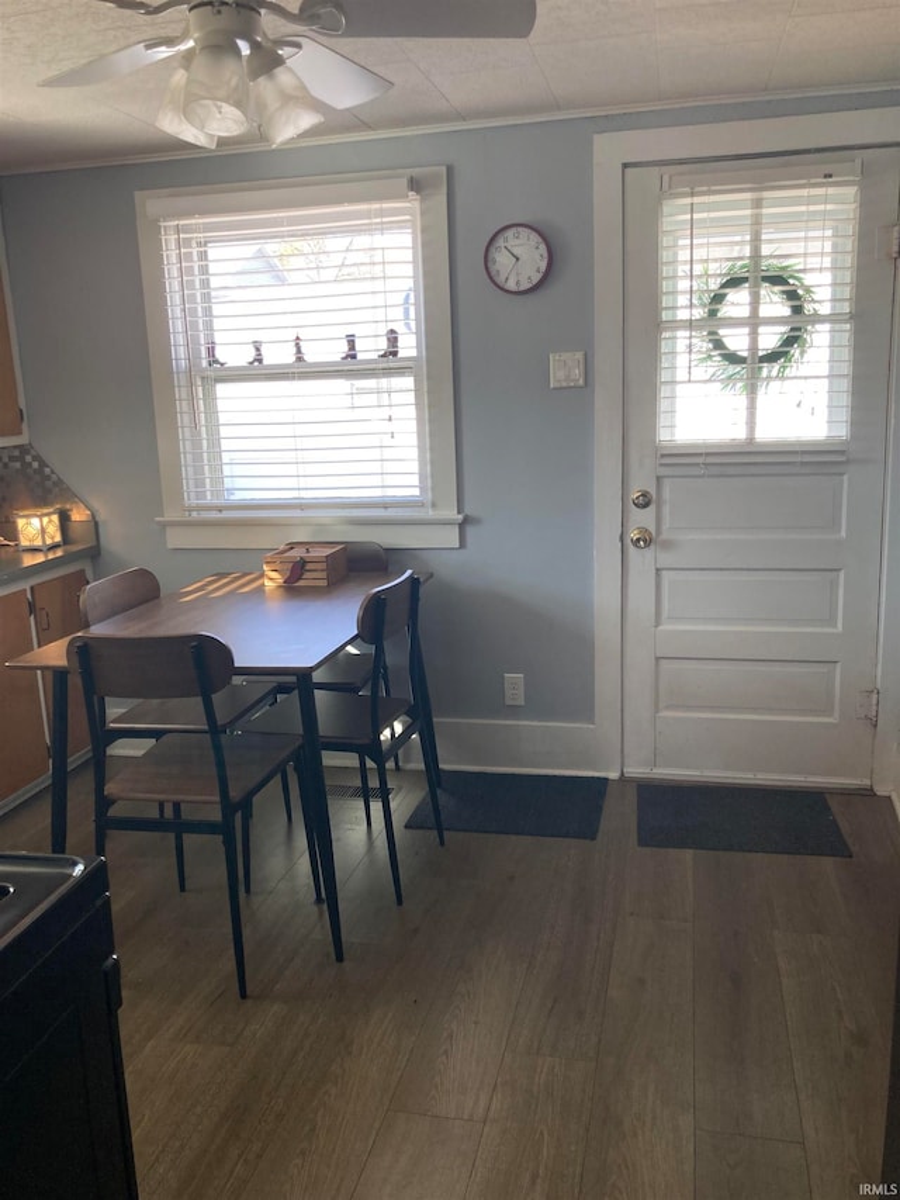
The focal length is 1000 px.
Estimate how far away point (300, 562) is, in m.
3.418
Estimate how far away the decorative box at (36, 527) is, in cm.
378.7
